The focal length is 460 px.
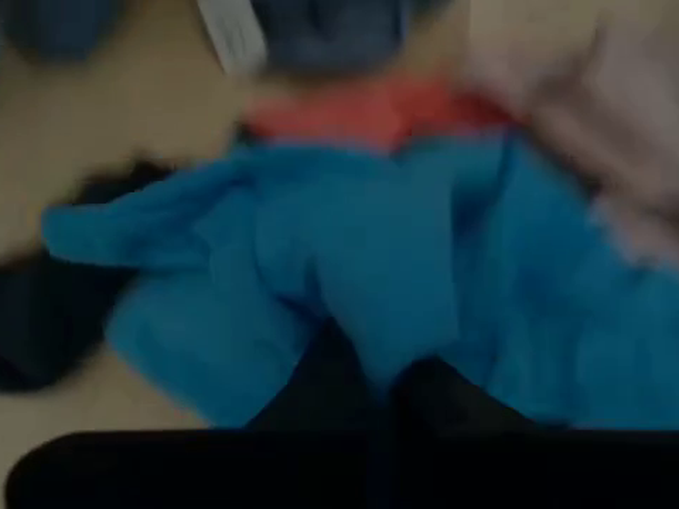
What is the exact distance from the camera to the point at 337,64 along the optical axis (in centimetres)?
25.5

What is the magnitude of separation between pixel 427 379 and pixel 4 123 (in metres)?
0.269

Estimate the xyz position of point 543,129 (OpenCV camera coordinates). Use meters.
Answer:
(0.100, -0.061, 0.227)

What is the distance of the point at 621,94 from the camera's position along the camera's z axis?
0.726 ft

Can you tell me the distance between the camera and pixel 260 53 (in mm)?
257

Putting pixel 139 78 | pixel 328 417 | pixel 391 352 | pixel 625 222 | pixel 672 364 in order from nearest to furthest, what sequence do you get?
1. pixel 328 417
2. pixel 391 352
3. pixel 672 364
4. pixel 625 222
5. pixel 139 78

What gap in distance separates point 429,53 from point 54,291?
0.244 meters

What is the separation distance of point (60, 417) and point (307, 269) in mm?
170

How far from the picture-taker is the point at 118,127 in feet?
0.804

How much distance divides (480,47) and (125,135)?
0.217m

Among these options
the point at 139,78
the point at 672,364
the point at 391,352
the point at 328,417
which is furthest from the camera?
the point at 139,78

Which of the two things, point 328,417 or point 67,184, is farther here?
point 67,184

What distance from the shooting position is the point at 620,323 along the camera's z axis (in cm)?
14.7

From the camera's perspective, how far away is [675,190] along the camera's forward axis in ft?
0.664

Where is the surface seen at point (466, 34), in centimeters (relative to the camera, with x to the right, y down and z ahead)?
(7.8, -13.7, 28.7)

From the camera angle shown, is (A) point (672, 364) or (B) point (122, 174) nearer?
(A) point (672, 364)

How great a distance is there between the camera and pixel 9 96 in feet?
0.789

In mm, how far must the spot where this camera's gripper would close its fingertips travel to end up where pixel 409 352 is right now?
25

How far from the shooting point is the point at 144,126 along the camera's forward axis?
247 mm

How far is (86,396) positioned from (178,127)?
0.479 ft

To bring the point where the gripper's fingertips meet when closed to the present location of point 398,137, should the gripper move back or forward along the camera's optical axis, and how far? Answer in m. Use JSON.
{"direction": "forward", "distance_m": 0.101}

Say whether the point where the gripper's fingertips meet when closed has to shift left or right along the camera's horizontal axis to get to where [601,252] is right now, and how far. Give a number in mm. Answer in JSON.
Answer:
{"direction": "right", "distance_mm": 81}

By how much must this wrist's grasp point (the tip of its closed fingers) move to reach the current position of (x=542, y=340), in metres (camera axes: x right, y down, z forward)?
(0.056, 0.006, 0.033)

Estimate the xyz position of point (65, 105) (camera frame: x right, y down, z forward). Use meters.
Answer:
(-0.149, -0.081, 0.244)

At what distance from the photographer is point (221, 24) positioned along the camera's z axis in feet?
0.855

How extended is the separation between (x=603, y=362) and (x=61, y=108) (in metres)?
0.278
